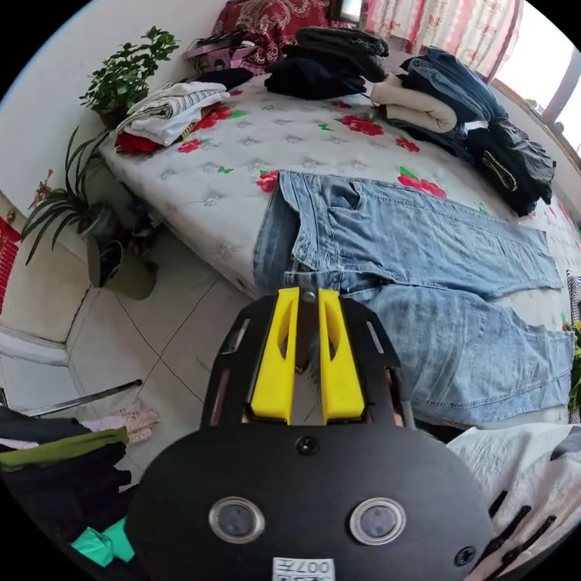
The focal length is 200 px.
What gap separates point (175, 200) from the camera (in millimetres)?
436

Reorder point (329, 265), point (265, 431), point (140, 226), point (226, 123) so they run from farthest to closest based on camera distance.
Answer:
point (140, 226) → point (226, 123) → point (329, 265) → point (265, 431)

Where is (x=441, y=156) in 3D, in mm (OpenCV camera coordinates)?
(554, -511, 510)

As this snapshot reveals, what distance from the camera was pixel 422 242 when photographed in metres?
0.354

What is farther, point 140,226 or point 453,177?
point 140,226

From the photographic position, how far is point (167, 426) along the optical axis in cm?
103.8

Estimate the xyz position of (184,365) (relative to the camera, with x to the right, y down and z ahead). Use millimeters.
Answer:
(-713, 490, 1180)

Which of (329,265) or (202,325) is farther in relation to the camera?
(202,325)

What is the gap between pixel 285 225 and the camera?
374 millimetres

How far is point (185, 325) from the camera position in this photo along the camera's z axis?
49.90 inches

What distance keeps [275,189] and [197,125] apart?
56.7cm

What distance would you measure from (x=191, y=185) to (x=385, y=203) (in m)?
0.478

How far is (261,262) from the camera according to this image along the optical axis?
36.9cm

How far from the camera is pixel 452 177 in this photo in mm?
470

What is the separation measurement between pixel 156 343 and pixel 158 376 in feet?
0.749

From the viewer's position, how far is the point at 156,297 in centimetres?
132.6

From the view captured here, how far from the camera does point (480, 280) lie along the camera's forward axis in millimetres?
334

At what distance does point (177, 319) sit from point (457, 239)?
1.545m

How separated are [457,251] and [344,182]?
313mm

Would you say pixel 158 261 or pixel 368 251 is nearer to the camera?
pixel 368 251

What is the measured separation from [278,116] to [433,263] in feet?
2.342

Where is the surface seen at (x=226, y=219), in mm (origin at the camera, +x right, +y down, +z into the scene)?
(-137, -151, 401)

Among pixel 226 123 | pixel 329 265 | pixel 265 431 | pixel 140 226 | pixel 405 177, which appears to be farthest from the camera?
pixel 140 226
